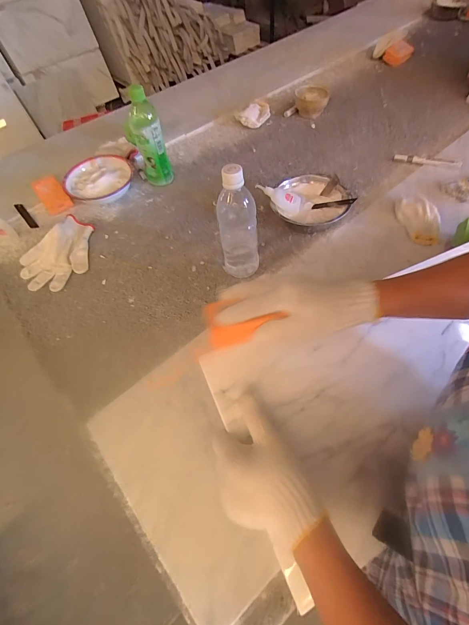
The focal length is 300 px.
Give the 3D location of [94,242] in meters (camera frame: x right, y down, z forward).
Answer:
(-0.306, -0.154, 0.656)

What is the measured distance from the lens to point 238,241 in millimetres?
522

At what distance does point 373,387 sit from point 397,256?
0.304 meters

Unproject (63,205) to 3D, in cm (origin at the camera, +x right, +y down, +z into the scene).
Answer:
(-40.3, -25.1, 70.3)

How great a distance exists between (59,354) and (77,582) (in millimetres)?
888

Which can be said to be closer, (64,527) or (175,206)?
(175,206)

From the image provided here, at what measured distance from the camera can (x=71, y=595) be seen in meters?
0.906

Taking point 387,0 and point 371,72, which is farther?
point 387,0

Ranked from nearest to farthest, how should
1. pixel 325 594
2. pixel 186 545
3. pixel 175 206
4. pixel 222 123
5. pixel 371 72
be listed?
pixel 325 594 < pixel 186 545 < pixel 175 206 < pixel 222 123 < pixel 371 72

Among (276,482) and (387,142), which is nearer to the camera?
(276,482)

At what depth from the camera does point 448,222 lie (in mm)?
621

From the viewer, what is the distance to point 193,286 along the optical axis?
22.84 inches

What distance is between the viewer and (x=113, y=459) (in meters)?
0.410

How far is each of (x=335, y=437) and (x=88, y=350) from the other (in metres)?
0.411

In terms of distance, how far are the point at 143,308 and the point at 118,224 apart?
0.250 meters

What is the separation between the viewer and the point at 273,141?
32.81 inches

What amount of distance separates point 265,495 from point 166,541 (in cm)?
16.0

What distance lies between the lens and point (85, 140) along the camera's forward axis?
869 mm

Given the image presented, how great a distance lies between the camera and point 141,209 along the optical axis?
0.706m

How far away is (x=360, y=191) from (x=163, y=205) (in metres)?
0.461

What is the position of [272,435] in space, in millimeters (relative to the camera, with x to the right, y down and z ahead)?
(41, 132, 323)

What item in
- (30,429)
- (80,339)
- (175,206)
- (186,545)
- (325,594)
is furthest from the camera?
(30,429)

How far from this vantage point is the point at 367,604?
24.5 cm
